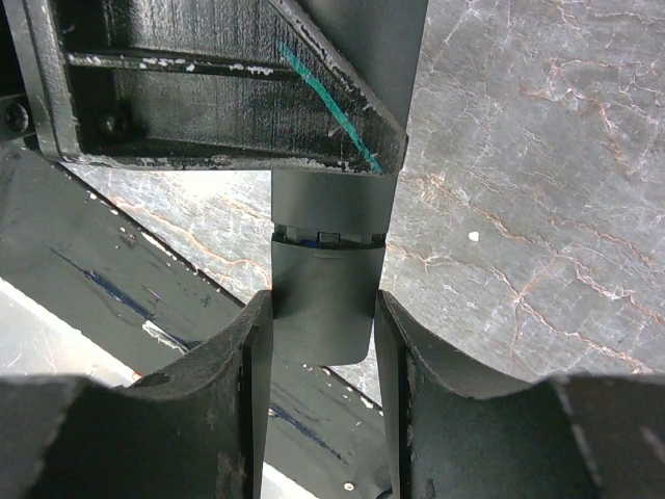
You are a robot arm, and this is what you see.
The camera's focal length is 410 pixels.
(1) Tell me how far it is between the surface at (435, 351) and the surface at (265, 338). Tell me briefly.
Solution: roughly 4.8 centimeters
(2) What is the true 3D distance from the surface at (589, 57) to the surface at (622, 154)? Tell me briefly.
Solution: 6.1 centimeters or so.
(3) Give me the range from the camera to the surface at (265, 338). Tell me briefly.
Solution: Depth: 11.3 centimeters.
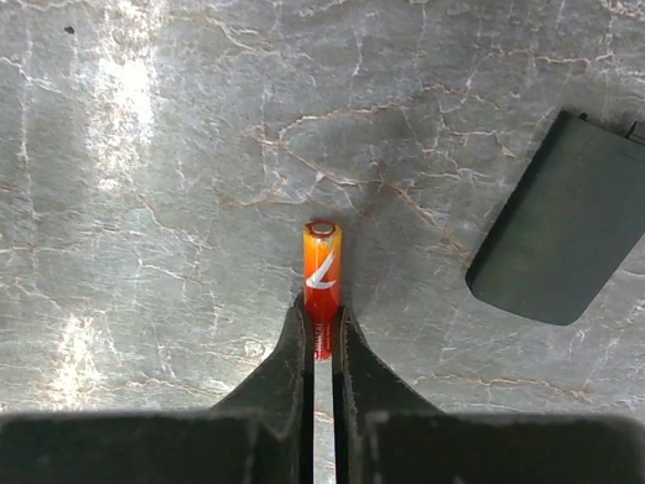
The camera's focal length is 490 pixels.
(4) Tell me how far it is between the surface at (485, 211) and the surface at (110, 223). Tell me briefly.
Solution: roughly 10.5 centimeters
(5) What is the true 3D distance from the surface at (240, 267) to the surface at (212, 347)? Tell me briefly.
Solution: 3.3 centimeters or so.
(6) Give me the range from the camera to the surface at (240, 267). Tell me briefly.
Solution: Depth: 14.3 centimeters.
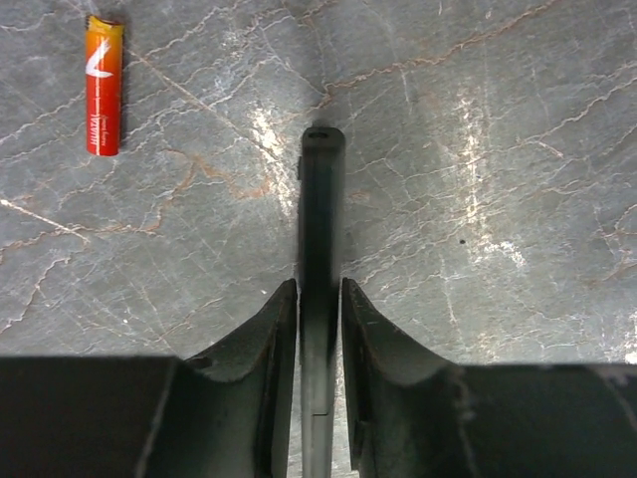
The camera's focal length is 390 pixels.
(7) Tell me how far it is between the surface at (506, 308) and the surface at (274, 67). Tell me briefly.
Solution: roughly 12.7 centimeters
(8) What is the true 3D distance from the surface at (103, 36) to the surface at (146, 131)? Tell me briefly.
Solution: 3.2 centimeters or so.
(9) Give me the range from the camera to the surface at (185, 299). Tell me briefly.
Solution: Depth: 16.9 centimeters.
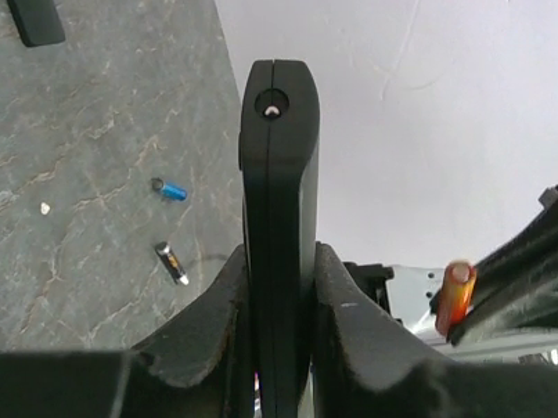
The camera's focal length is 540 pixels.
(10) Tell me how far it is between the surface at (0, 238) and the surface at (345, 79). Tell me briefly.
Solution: roughly 55.6 centimeters
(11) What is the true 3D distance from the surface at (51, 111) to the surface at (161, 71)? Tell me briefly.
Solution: 18.1 centimeters or so.
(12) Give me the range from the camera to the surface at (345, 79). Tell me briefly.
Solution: Depth: 72.9 centimeters.
